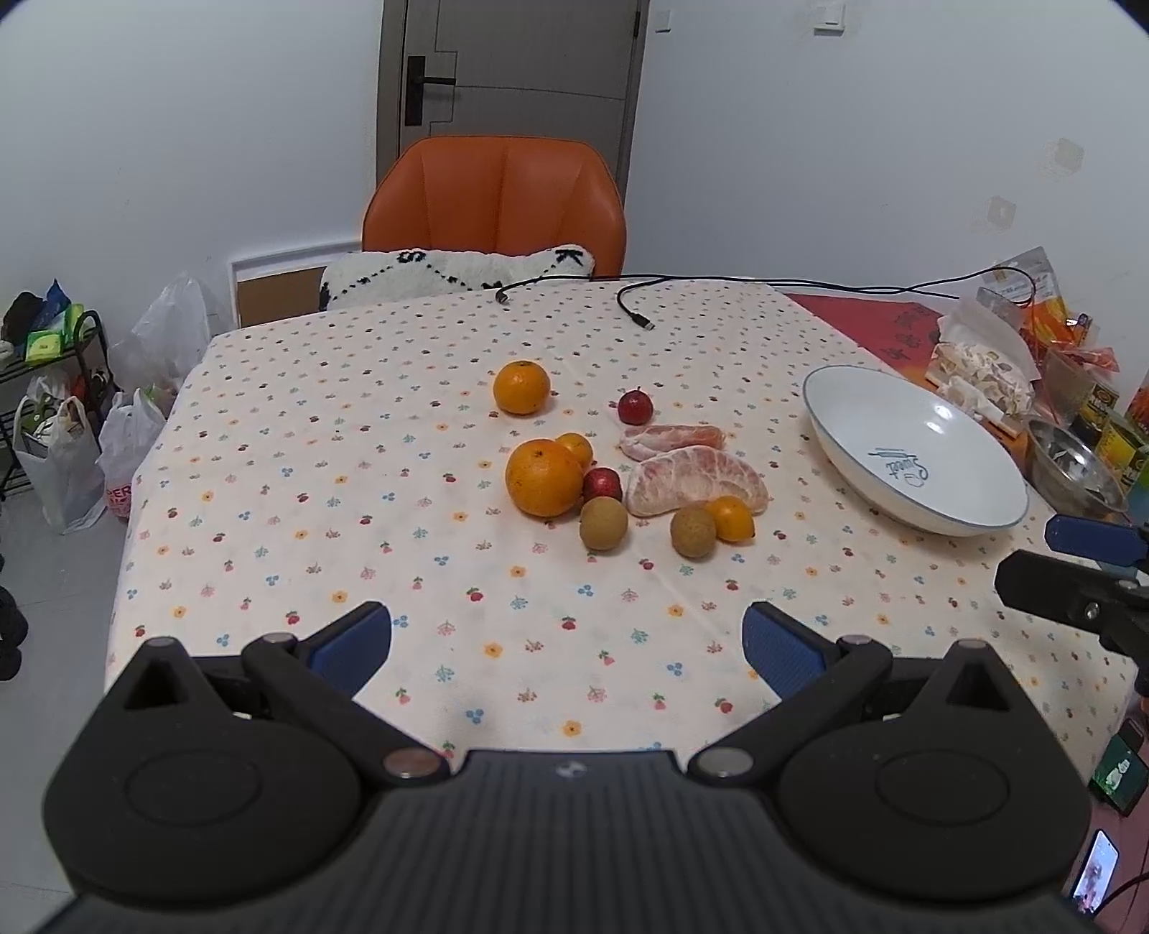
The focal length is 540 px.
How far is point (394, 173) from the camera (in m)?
0.831
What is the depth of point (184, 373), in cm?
123.5
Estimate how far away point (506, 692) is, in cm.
20.9
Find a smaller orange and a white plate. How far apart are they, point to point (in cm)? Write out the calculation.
Smaller orange: pixel (732, 516), depth ≈ 28.4 cm
White plate: pixel (911, 452), depth ≈ 38.4 cm
Difference across the image ≈ 20.3 cm
Depth difference = 38.4 − 28.4 = 10.0 cm
Total distance = √(difference across the image² + depth difference²) = √(20.3² + 10.0²) = 22.6 cm
